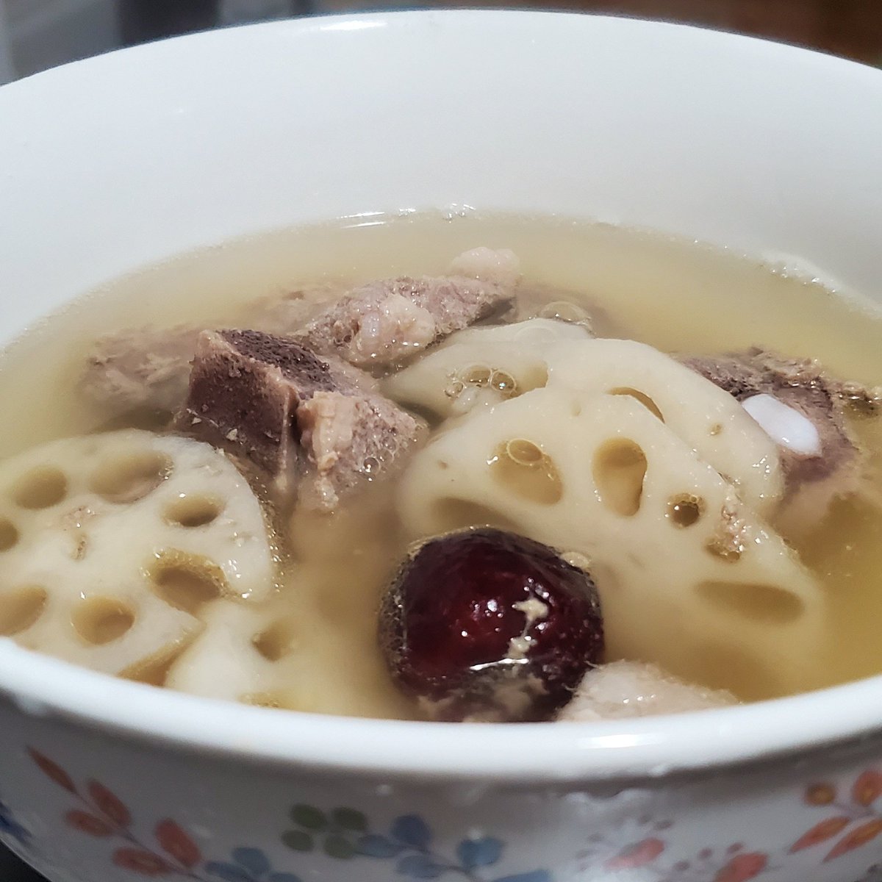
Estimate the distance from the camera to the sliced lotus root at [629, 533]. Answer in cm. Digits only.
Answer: 20
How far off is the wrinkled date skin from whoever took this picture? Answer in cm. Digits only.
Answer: 17
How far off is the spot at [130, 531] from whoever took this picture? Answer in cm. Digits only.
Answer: 19
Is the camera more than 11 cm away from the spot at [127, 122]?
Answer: Yes
